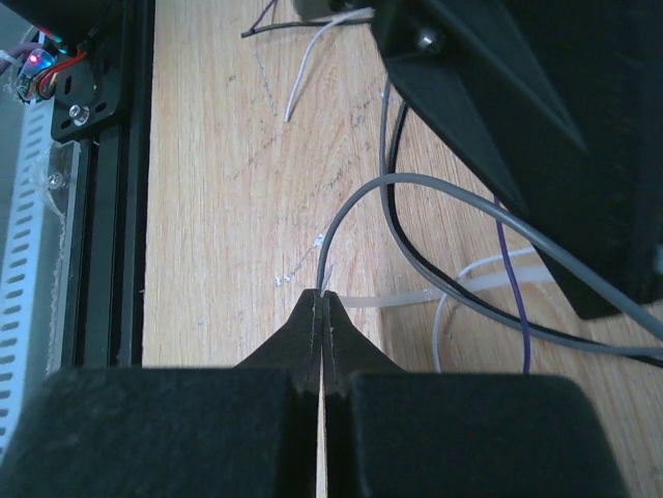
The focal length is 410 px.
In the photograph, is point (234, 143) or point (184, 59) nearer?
point (234, 143)

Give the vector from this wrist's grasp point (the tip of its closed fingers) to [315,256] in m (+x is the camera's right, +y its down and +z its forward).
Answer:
(-0.004, -0.015, 0.052)

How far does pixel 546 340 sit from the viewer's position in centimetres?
15.2

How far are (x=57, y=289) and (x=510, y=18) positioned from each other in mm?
294

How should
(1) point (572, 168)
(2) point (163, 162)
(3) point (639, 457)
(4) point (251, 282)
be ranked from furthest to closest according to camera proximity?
(2) point (163, 162)
(4) point (251, 282)
(3) point (639, 457)
(1) point (572, 168)

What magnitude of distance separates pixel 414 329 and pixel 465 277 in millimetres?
31

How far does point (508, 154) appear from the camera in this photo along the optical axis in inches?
3.52

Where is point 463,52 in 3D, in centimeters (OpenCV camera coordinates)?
(2.8, -4.3, 8.8)

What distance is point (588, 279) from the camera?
0.079 meters

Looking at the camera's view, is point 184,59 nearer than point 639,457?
No

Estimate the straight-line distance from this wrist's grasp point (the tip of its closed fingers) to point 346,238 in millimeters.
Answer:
55

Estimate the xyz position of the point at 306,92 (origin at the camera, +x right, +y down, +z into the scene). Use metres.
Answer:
(-0.016, -0.089, 0.228)

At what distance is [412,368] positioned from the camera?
17.1 centimetres

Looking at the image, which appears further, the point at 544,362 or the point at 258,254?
the point at 258,254

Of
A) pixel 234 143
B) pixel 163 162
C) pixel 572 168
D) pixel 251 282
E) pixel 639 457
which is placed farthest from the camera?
pixel 163 162

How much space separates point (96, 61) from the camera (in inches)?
11.67

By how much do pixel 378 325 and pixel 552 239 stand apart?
104mm

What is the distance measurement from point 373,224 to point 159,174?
15.1cm

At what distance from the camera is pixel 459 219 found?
0.584 ft

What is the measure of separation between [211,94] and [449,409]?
0.877ft

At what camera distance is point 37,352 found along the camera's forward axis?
0.257m

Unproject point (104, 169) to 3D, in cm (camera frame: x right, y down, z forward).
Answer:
(-15.9, -5.7, 27.9)

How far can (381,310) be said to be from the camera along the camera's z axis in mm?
182

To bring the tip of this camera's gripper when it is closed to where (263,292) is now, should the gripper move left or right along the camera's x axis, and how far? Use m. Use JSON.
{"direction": "left", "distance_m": 0.030}

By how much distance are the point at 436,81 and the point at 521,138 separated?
0.025m

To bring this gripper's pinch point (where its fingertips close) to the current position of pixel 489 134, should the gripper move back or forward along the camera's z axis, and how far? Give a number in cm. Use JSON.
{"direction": "back", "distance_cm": 5.7}

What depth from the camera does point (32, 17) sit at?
28.1 cm
